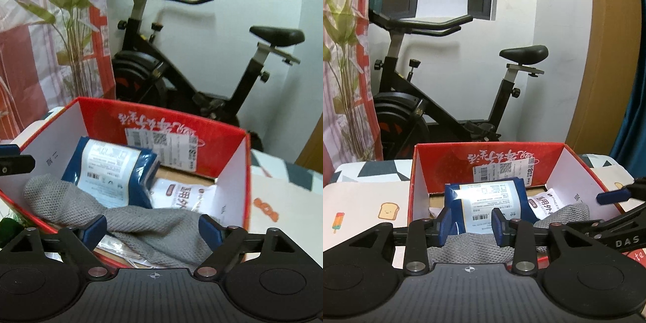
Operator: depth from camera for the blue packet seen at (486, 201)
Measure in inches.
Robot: 11.1
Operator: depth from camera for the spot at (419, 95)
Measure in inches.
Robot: 32.2
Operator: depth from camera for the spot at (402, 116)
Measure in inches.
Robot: 32.4
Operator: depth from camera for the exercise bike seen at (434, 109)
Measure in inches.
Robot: 34.4
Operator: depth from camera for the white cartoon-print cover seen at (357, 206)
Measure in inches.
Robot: 12.5
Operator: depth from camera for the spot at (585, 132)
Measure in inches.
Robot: 29.3
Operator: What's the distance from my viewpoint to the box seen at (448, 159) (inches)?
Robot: 12.9
